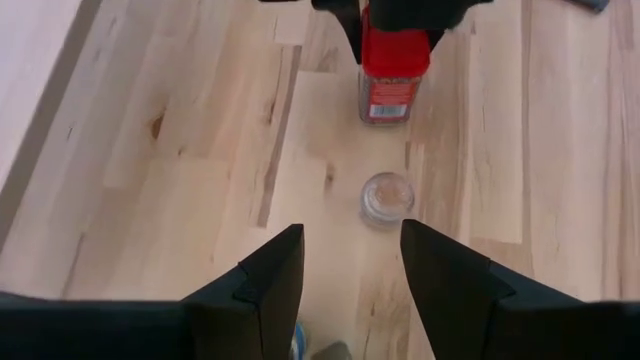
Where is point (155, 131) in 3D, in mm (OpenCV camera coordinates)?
(-172, -53, 331)

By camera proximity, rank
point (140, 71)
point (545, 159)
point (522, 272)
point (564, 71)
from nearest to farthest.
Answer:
point (522, 272)
point (545, 159)
point (564, 71)
point (140, 71)

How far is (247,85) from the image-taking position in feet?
1.106

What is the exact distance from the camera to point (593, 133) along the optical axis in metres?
0.295

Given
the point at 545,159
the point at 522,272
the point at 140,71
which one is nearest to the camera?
the point at 522,272

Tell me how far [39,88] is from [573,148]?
1.327ft

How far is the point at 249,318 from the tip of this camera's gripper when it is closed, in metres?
0.059

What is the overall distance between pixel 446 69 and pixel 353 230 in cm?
18.7

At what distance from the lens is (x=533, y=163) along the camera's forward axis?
0.292 metres

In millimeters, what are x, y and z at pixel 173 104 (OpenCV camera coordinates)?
(-157, -83, 338)

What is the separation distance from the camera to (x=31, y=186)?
1.072 feet

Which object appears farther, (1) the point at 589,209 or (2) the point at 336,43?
(2) the point at 336,43

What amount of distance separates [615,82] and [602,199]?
11.9 centimetres

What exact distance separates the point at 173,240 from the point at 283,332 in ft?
0.834

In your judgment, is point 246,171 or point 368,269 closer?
point 368,269

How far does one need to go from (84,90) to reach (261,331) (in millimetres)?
405

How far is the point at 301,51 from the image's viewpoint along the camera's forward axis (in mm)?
343

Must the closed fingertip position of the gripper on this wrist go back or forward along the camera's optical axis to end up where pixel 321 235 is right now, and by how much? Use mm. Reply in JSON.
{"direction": "forward", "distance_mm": 181}

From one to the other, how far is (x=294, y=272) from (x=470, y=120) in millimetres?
277

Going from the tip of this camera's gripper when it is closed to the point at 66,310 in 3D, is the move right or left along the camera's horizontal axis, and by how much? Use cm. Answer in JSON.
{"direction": "left", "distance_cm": 3.8}

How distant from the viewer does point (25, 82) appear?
0.593ft

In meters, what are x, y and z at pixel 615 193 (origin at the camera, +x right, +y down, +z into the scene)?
(0.256, 0.009, 0.279)

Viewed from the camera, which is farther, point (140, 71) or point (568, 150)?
point (140, 71)

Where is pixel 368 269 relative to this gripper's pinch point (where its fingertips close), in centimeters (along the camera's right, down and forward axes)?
(2.9, 5.5, 17.0)

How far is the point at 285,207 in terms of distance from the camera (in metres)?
0.300

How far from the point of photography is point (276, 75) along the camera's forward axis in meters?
0.337

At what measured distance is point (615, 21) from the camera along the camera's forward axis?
0.323 meters
